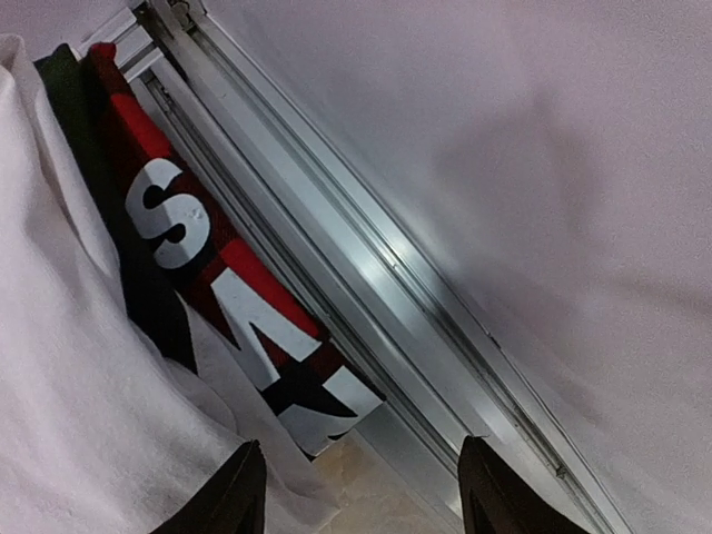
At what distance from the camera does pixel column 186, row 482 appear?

Roughly 7.6 centimeters.

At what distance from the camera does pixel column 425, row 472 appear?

Roughly 14.0 centimeters.

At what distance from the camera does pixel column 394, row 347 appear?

Roughly 18.4 centimeters.

